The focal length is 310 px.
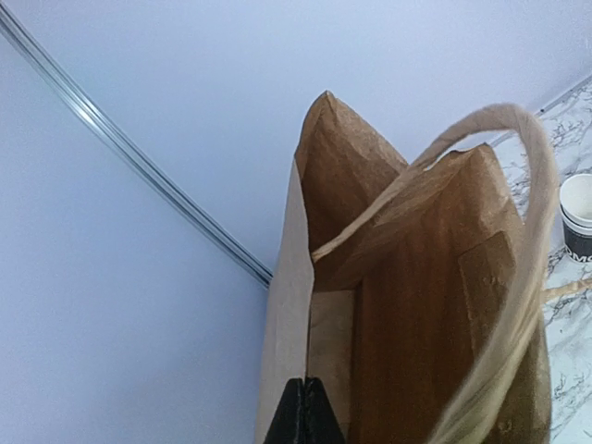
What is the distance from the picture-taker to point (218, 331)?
539 millimetres

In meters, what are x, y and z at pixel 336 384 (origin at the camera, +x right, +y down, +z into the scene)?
(0.026, 0.117, 0.213)

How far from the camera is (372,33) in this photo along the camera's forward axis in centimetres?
49.2

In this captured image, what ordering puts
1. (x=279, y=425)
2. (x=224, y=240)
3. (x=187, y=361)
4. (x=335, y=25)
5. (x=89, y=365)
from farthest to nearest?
(x=224, y=240) → (x=335, y=25) → (x=187, y=361) → (x=89, y=365) → (x=279, y=425)

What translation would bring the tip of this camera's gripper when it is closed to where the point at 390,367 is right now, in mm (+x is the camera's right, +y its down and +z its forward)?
(62, 45, 106)

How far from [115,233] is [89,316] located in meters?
0.165

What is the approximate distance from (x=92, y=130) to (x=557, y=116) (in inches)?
40.63

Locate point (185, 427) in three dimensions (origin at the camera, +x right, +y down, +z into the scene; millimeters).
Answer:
(-157, 268, 342)

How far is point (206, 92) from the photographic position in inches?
20.74

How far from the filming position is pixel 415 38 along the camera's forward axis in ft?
1.638

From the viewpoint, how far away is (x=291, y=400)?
0.077 m

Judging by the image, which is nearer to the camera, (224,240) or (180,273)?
(180,273)

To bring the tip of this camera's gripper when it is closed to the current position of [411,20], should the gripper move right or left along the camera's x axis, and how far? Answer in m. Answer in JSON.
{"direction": "right", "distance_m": 0.206}

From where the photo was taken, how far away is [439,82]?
0.557 meters

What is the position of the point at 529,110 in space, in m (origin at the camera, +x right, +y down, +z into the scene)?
(0.570, -0.294, 0.601)

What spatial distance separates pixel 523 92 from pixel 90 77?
3.122 ft

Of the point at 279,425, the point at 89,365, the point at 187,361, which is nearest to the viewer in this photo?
the point at 279,425

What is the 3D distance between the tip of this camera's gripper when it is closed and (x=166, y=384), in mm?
369

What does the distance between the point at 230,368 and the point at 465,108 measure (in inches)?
28.04

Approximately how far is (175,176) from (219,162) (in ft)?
0.340

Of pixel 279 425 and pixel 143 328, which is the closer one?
pixel 279 425

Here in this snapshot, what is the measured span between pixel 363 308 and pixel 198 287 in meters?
0.417

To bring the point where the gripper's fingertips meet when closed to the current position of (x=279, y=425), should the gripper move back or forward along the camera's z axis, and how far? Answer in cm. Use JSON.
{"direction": "back", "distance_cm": 2.8}

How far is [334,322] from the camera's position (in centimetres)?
23.6

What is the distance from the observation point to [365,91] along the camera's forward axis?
1.837 ft

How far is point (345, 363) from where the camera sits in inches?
8.71

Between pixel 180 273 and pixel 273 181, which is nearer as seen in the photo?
pixel 180 273
